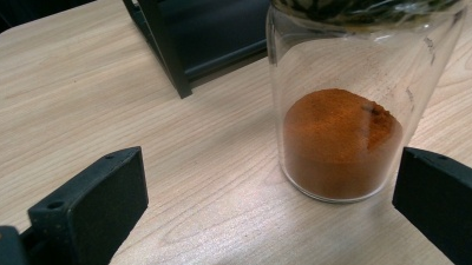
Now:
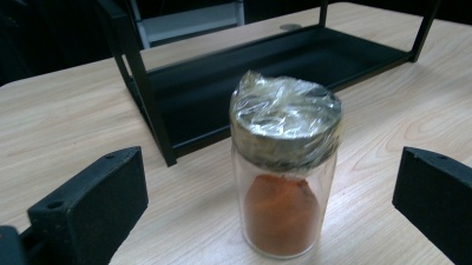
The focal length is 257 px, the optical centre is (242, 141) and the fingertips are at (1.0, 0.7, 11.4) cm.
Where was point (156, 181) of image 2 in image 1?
[167, 115]
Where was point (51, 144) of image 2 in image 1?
[49, 86]
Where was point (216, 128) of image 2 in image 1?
[242, 47]
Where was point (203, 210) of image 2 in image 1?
[227, 145]
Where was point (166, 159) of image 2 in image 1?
[179, 91]
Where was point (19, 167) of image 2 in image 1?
[14, 112]
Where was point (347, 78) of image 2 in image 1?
out of view
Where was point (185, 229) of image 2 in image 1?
[205, 168]
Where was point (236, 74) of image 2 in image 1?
out of view
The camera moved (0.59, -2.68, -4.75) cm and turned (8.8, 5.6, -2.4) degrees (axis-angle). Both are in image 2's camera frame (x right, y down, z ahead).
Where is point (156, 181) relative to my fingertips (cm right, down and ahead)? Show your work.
In image 1: (167, 115)
Lens distortion: small
With the camera's turn undone = (167, 115) rotated by (-8.8, -5.6, 2.4) degrees = (140, 151)
Parallax in y = 151 - 181 = -30 px
Pixels from centre = 151 - 141 = 10 px
Depth = (focal length * move down - pixels from centre * move ahead) / parallax = (257 * (-2.68) - 10 * (-4.75)) / (-30) = (-688.76 - (-47.5)) / (-30) = -641.26 / (-30) = 21.4 cm
Right of the camera = (x - centre x) * depth / focal length = (156 - 242) * 21.4 / 257 = -7.2 cm
Down from the camera = (y - centre y) * depth / focal length = (181 - 141) * 21.4 / 257 = 3.3 cm
From the fingertips = (right, down, depth) - fingertips = (-7.2, 3.3, 21.4) - (1.0, 0.7, 11.4) = (-8.2, 2.6, 10.0) cm
Is that point where the fingertips would close? no
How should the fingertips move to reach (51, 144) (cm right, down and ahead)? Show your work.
In image 1: (49, 86)
Lens distortion: small
With the camera's turn undone = (49, 86) rotated by (-8.8, -5.6, 2.4) degrees = (14, 115)
Parallax in x = 14 - 51 = -37 px
Pixels from centre = 14 - 242 = -228 px
Depth = (focal length * move right - pixels from centre * move ahead) / parallax = (257 * 0.59 - (-228) * (-4.75)) / (-37) = (151.63 - 1083) / (-37) = -931.37 / (-37) = 25.2 cm
Right of the camera: about -19.0 cm
Down from the camera: about 0.2 cm
From the fingertips = (right, down, depth) - fingertips = (-19.0, 0.2, 25.2) - (1.0, 0.7, 11.4) = (-20.0, -0.5, 13.8) cm
Is that point where the fingertips would close? no
